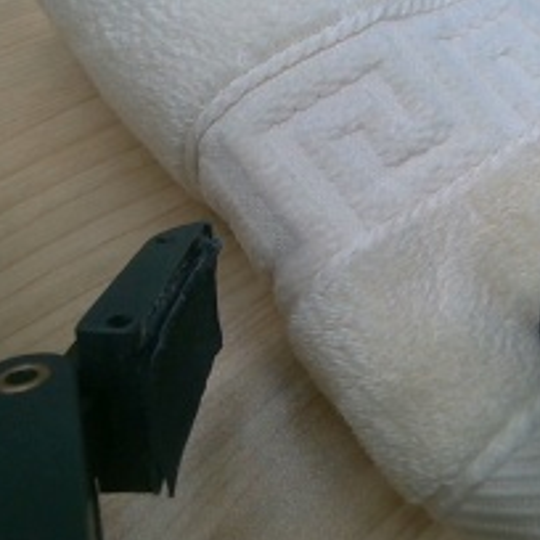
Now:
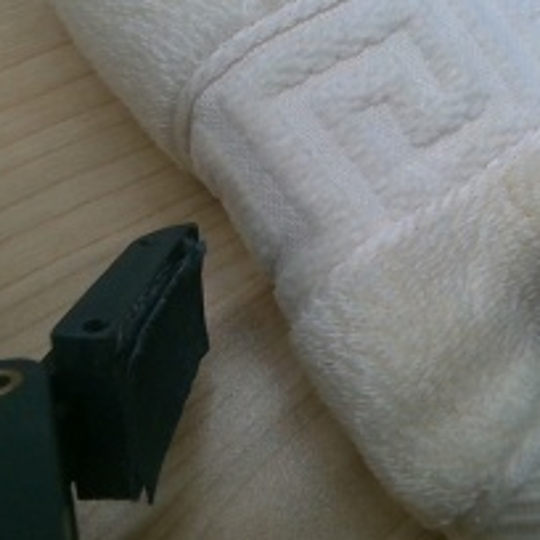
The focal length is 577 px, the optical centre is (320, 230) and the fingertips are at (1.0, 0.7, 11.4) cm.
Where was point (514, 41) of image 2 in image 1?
[476, 78]
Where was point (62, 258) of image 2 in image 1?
[94, 288]
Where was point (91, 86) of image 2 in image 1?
[117, 133]
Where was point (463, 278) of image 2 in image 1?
[431, 278]
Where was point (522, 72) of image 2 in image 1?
[483, 105]
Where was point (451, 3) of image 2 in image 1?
[418, 49]
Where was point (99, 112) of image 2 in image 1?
[124, 157]
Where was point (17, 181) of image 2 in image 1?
[54, 222]
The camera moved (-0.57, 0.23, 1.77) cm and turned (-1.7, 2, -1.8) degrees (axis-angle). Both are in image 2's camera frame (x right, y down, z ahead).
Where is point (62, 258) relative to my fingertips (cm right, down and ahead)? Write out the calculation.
Same point in image 1: (94, 288)
Lens distortion: small
Without the rotation = (94, 288) rotated by (1.7, -2, 1.8) degrees = (70, 264)
Disparity in x = 70 − 62 = 8 px, too small to triangulate
Estimated depth ≈ 12.4 cm
Right of the camera = (x − centre x) × depth / focal length = (62 − 320) × 12.4 / 577 = -5.5 cm
Down from the camera = (y − centre y) × depth / focal length = (258 − 230) × 12.4 / 577 = 0.6 cm
Offset = (right, down, depth) − fingertips = (-5.5, 0.6, 12.4) − (1.0, 0.7, 11.4) = (-6.5, -0.1, 1.0) cm
Between the fingers? no
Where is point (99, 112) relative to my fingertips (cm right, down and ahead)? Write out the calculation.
Same point in image 1: (124, 157)
Lens distortion: small
Without the rotation = (124, 157) rotated by (1.7, -2, 1.8) degrees = (103, 132)
Disparity in y = 132 − 112 = 20 px
Pixels from centre = 132 − 230 = -98 px
Depth = (focal length × move down − pixels from centre × move ahead) / disparity = (577 × 0.23 − (-98) × 1.77) / 20 = (132.71 − (-173.46)) / 20 = 306.17 / 20 = 15.3 cm
Right of the camera = (x − centre x) × depth / focal length = (99 − 320) × 15.3 / 577 = -5.9 cm
Down from the camera = (y − centre y) × depth / focal length = (112 − 230) × 15.3 / 577 = -3.1 cm
Offset = (right, down, depth) − fingertips = (-5.9, -3.1, 15.3) − (1.0, 0.7, 11.4) = (-6.9, -3.8, 3.9) cm
Between the fingers? no
